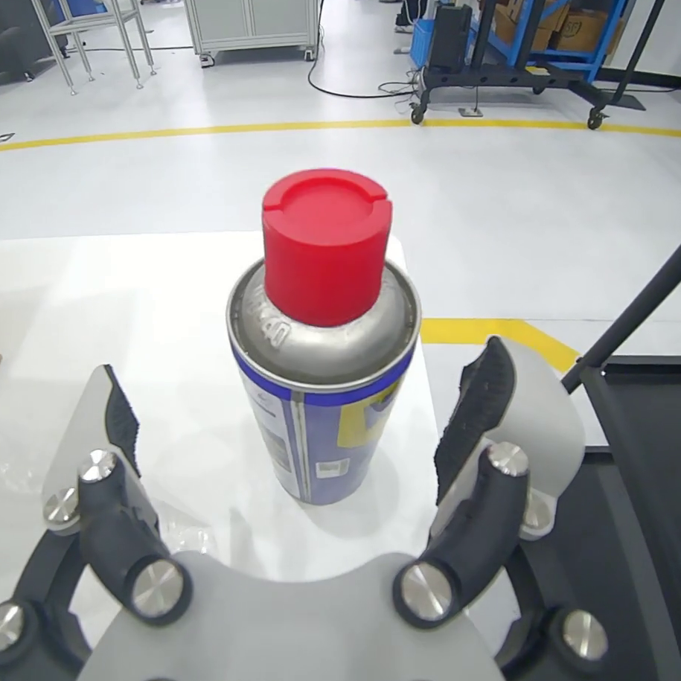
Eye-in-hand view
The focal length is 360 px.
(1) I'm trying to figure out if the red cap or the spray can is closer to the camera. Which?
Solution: red cap
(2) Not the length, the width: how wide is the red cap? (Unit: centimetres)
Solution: 3.1
